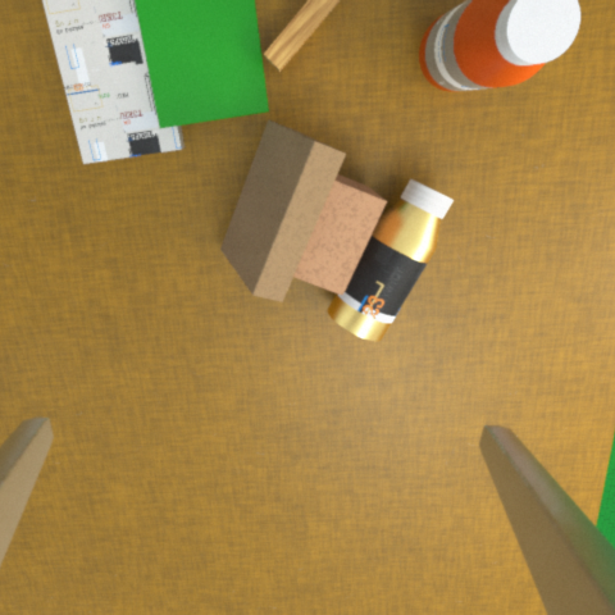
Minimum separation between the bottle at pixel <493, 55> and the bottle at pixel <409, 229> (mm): 56
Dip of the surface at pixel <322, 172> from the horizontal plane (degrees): 21
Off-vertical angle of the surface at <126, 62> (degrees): 90
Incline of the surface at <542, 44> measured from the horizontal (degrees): 0
